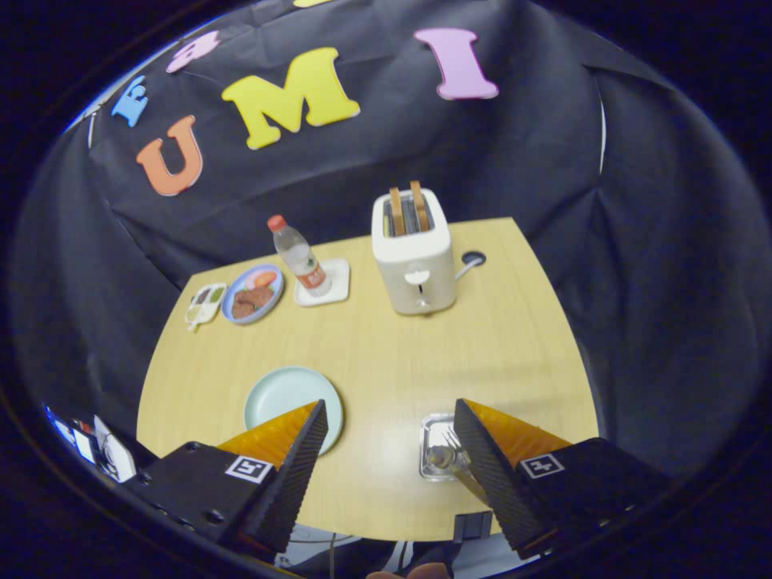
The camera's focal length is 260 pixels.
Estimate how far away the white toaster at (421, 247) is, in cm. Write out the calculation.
Physical size ≈ 12.1 cm
Edge pixels: (377, 263), (451, 238)
Size in the image = √((451 - 377)² + (263 - 238)²) = 78 px
Depth = focal length × physical size / size in the image = 260 × 12.1 / 78 = 40.3 cm
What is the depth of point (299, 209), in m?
0.745
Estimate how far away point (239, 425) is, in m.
0.388
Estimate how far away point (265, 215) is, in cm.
74.8
